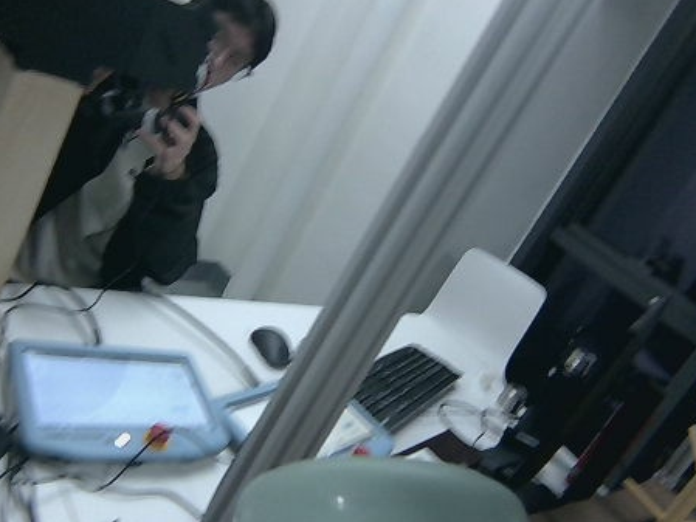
Prompt: Is the surface at (316, 226) nearer the camera than the surface at (389, 499), or is it the reverse?
Response: The surface at (389, 499) is closest.

Prompt: the surface at (507, 89) or the surface at (2, 251) nearer to camera
Response: The surface at (507, 89) is nearer.

Prompt: From where the camera sits, does the surface at (383, 31) lie nearer than the surface at (0, 299)?
Response: No

Prompt: In this photo, does the surface at (112, 418) lie less than 69 inches from the point the shot was taken from?
Response: Yes

Prompt: How far apart are the surface at (383, 31) and the surface at (316, 226) in real space, point to point, in inches?
Response: I get 28.7 inches.

Prompt: Measure how far the surface at (2, 251) and the surface at (507, 89) are from each other. Answer in inches.
Response: Around 30.3 inches.

